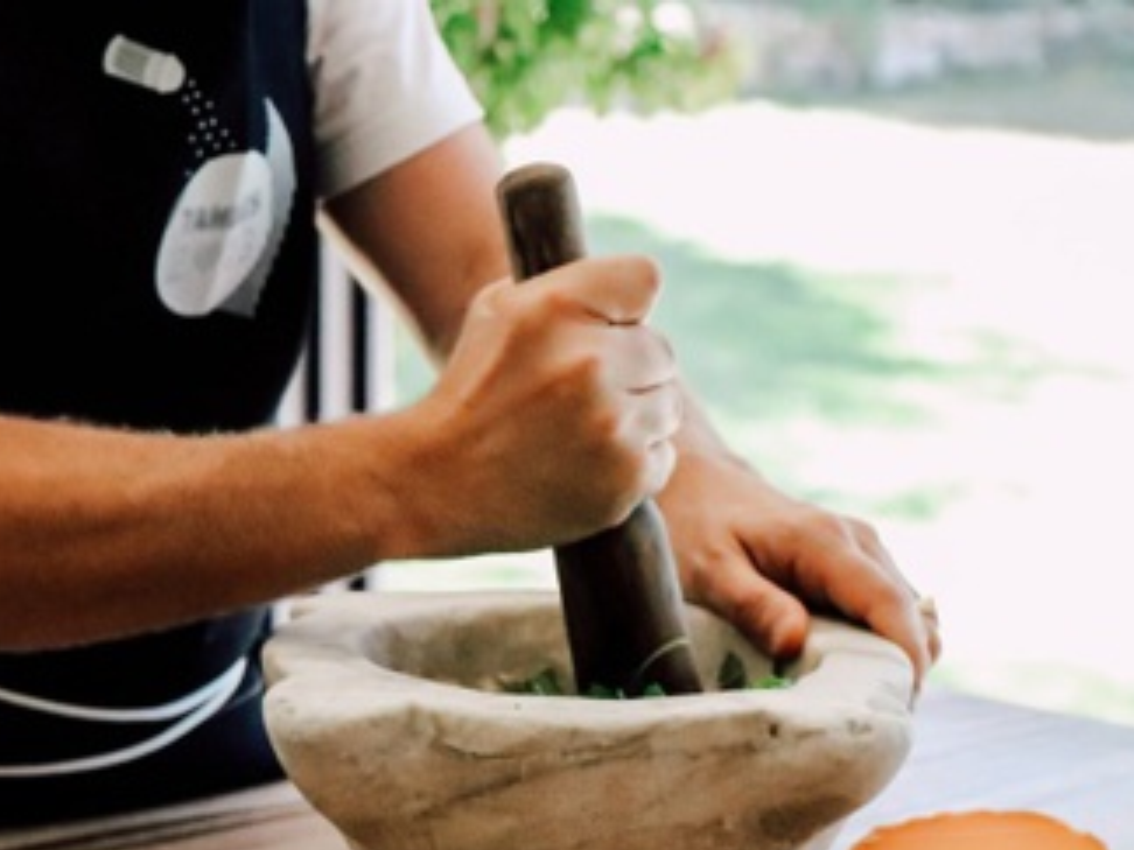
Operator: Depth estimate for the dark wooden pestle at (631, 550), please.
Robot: The camera is 5.7 feet from the dark wooden pestle at (631, 550).
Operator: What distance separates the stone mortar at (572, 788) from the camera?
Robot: It's roughly 5.2 feet from the lens.
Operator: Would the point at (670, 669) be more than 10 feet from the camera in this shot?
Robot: nope
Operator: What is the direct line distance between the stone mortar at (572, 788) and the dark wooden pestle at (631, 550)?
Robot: Somewhere around 0.6 feet.
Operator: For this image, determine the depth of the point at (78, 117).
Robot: Approximately 6.4 feet.
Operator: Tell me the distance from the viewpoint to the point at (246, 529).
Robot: I'd estimate 5.8 feet.
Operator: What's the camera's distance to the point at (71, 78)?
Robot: That's 6.4 feet.
